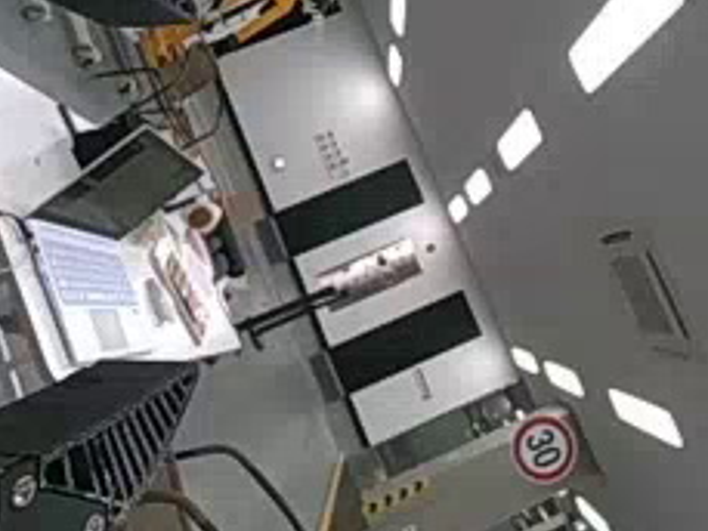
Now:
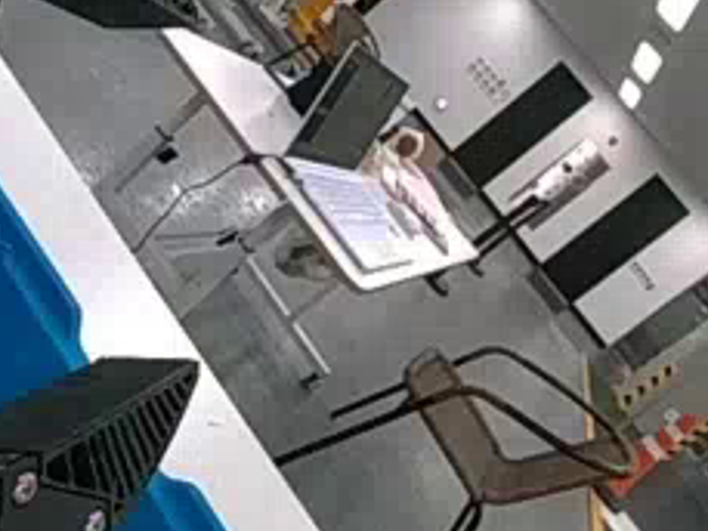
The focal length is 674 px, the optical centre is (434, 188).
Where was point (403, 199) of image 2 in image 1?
[170, 277]
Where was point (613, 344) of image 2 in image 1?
[377, 445]
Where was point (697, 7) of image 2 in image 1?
[530, 155]
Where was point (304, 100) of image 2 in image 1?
[87, 154]
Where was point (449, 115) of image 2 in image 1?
[284, 177]
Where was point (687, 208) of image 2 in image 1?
[481, 330]
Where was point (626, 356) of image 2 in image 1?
[385, 460]
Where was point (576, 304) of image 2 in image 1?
[352, 397]
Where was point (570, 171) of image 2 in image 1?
[383, 265]
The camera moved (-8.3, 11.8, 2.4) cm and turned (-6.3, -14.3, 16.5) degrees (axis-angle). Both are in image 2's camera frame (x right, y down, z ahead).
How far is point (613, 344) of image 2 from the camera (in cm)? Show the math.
Same point in image 1: (377, 445)
Lens distortion: small
Corrected for the turn = (377, 445) rotated by (6.3, 14.3, -16.5) degrees = (608, 350)
Disparity in y = 350 - 344 = 6 px, too small to triangulate
Depth by eye ≈ 944.6 cm
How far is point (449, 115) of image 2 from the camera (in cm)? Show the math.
Same point in image 1: (284, 177)
Lens distortion: small
Corrected for the turn = (284, 177) rotated by (6.3, 14.3, -16.5) degrees = (445, 123)
Disparity in y = 123 - 115 = 8 px, too small to triangulate
Depth by eye ≈ 911.9 cm
